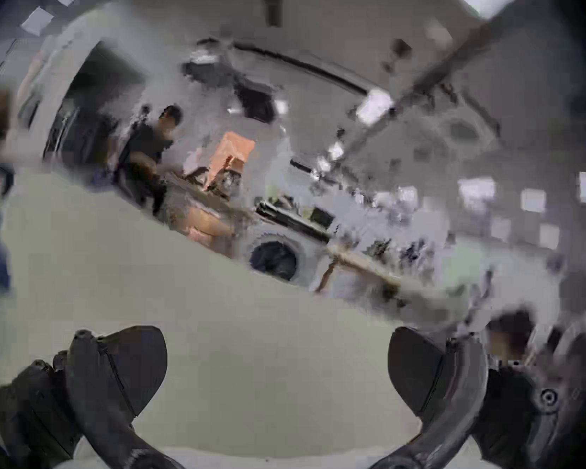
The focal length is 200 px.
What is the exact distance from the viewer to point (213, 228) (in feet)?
5.45

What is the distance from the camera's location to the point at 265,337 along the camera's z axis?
47.1 cm

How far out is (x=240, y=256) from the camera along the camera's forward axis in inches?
56.86

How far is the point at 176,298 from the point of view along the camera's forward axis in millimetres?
448

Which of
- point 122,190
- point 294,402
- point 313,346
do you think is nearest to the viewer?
point 294,402

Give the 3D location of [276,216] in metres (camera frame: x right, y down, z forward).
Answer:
(-0.115, -0.126, 1.424)

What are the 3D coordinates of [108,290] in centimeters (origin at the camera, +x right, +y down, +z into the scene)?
(-42.7, 13.6, 32.2)

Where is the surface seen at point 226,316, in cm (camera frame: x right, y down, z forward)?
(-17.4, 21.9, 48.1)

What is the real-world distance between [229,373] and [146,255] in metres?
0.48

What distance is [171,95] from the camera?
10.422 feet

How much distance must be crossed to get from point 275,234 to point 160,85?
16.074ft

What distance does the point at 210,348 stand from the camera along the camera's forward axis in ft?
1.16

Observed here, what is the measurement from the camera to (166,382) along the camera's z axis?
22.5 cm

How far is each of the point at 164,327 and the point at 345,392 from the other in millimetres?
427

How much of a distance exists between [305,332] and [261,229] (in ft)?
3.11

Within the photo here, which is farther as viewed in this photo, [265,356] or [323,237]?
[323,237]

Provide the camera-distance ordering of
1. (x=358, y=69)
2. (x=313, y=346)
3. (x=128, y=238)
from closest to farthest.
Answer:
(x=313, y=346), (x=128, y=238), (x=358, y=69)

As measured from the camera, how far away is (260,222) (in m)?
1.40

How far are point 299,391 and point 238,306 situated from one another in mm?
311

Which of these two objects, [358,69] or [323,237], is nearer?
[323,237]

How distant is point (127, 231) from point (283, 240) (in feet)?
3.31

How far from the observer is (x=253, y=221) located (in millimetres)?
1401

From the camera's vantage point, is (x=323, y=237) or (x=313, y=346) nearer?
(x=313, y=346)
